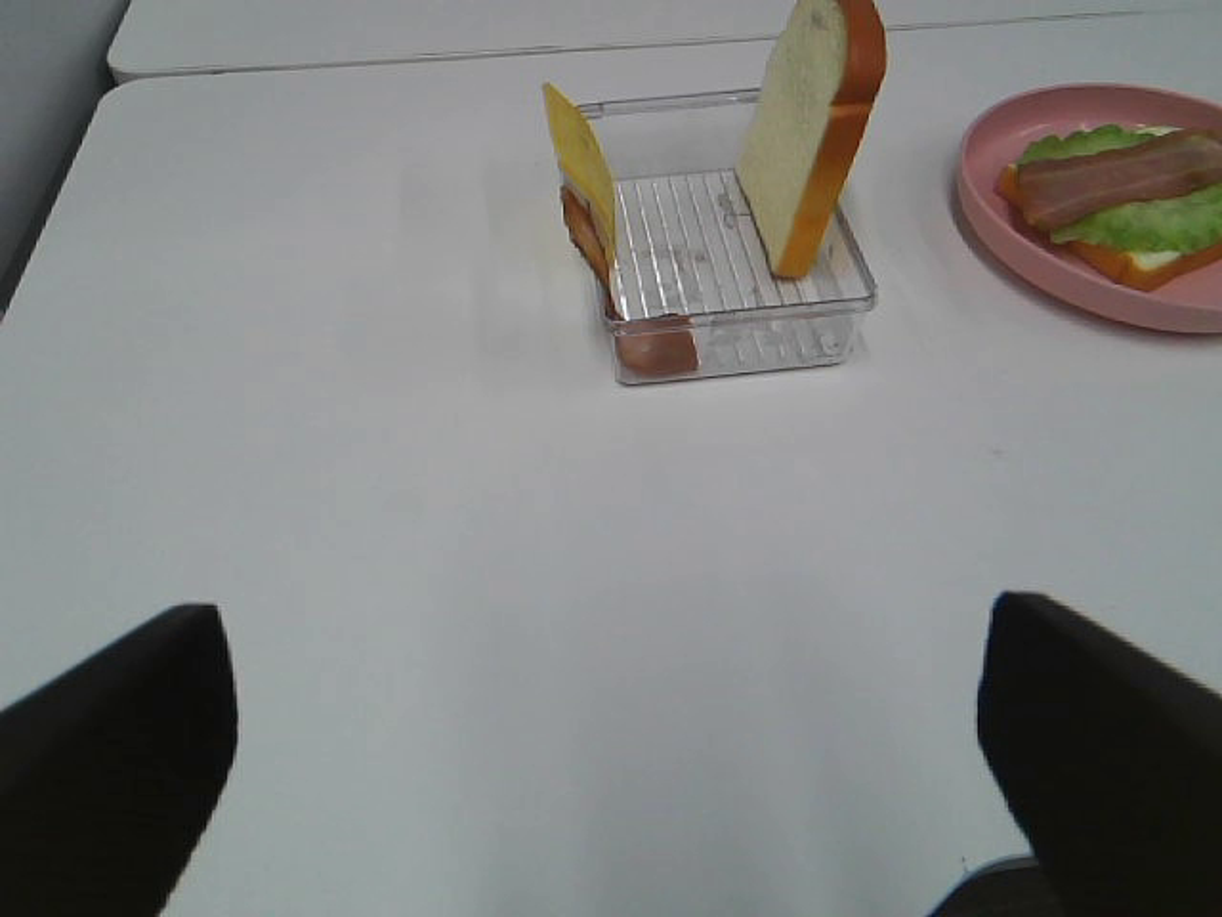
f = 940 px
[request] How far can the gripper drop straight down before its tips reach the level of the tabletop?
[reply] I'd estimate 0.244 metres.
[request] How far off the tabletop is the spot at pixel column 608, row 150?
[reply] It's 0.020 metres up.
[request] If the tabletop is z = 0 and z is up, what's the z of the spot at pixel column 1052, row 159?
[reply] It's 0.031 metres up.
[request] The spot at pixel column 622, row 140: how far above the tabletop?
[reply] Its height is 0.026 metres.
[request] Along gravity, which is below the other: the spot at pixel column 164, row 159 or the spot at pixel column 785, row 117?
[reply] It's the spot at pixel column 164, row 159.
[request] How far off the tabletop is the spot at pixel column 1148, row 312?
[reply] Its height is 0.020 metres.
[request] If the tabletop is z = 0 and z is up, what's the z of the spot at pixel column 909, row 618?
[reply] Its height is 0.000 metres.
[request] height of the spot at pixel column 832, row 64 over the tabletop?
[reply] It's 0.117 metres up.
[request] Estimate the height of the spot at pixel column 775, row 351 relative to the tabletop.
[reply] Its height is 0.018 metres.
